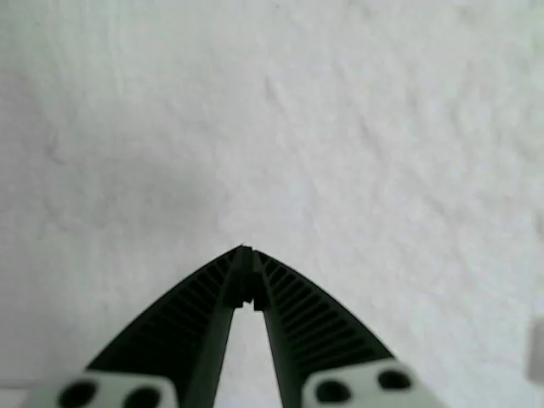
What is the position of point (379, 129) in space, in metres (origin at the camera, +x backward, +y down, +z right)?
(-0.146, -0.028, 0.041)

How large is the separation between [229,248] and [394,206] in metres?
0.069

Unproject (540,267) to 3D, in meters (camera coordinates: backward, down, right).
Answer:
(-0.152, 0.025, 0.106)

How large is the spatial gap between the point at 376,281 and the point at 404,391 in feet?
0.279

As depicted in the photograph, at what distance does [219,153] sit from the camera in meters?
0.152

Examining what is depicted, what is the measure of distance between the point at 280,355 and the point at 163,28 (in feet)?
0.405

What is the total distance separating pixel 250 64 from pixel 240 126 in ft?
0.076

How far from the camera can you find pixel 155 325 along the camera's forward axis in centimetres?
9.2

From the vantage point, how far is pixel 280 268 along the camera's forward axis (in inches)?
4.61

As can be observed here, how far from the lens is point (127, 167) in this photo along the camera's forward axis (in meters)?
0.156

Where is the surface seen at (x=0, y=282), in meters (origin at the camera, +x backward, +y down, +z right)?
(-0.169, 0.035, -0.119)

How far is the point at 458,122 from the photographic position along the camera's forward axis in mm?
144

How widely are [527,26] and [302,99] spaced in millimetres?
84

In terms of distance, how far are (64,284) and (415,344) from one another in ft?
0.498

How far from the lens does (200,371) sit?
0.083m

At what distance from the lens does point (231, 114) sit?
0.489 feet

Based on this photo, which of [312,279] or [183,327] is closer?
[183,327]

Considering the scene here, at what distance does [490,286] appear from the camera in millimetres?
155

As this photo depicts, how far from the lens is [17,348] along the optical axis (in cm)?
17.4

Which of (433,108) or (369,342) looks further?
(433,108)
